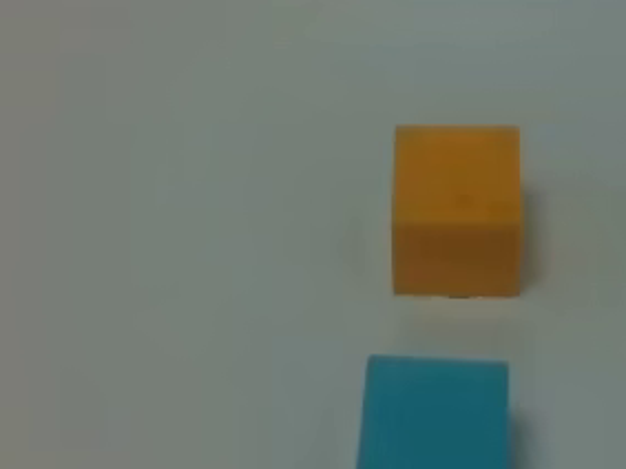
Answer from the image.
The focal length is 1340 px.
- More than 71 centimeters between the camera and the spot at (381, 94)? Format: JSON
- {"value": false}
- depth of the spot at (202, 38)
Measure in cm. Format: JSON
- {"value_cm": 52.0}
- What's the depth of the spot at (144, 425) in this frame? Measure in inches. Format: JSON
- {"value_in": 16.5}
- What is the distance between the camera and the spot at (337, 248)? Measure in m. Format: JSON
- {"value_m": 0.455}
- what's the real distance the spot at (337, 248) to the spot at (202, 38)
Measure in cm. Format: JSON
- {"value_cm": 11.5}
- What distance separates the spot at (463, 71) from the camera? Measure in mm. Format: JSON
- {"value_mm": 502}
